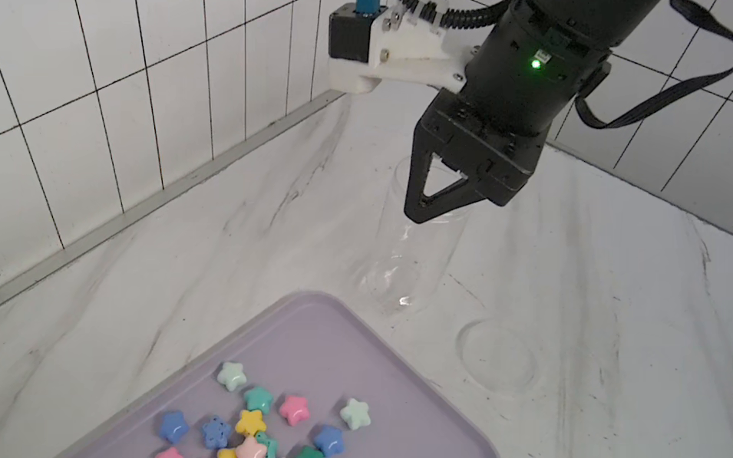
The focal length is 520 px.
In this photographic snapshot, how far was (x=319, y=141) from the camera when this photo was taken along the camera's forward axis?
0.661 meters

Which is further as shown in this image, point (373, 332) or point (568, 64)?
point (373, 332)

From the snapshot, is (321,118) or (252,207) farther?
(321,118)

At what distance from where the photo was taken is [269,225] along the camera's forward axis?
1.787ft

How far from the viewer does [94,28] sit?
0.410m

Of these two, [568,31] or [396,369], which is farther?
[396,369]

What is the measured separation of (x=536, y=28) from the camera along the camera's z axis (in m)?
0.295

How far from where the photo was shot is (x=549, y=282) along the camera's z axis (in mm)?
568

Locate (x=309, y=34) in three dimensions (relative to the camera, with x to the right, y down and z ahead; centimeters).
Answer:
(-7.7, -23.1, 66.6)

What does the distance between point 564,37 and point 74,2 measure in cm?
35.4

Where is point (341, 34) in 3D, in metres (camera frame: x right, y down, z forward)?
(-0.019, -0.116, 0.338)

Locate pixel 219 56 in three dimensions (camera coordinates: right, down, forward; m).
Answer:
(-0.163, -0.178, 0.552)

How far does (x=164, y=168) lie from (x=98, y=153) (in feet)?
0.308

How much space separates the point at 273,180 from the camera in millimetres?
594

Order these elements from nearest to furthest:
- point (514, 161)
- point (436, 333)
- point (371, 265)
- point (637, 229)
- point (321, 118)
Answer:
1. point (514, 161)
2. point (436, 333)
3. point (371, 265)
4. point (637, 229)
5. point (321, 118)

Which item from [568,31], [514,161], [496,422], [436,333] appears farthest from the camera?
[436,333]

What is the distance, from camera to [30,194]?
42.6 centimetres

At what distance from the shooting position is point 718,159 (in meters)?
0.717

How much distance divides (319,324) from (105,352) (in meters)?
0.190

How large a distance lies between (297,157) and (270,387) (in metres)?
0.296

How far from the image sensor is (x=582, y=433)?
0.459 metres

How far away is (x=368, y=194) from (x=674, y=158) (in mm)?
387

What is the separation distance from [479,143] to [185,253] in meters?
0.306
